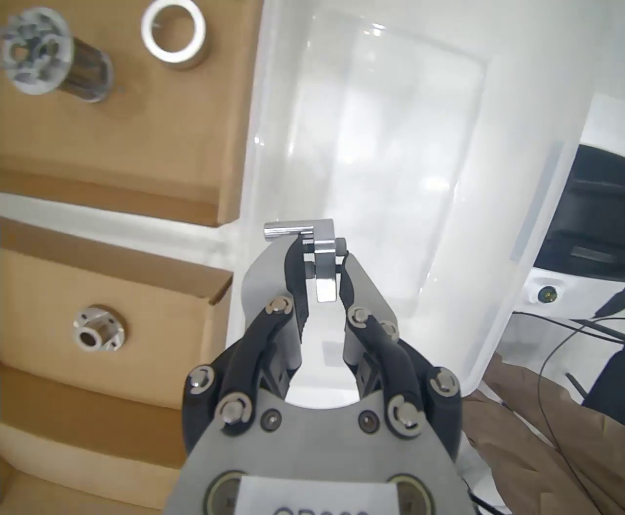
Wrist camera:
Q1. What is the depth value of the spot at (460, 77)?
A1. That's 200 millimetres.

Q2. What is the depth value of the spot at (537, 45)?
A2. That's 185 millimetres.

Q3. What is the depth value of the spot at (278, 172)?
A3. That's 217 millimetres.

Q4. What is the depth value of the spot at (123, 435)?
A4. That's 240 millimetres.

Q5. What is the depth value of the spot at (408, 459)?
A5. That's 52 millimetres.

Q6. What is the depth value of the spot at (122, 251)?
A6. That's 220 millimetres.

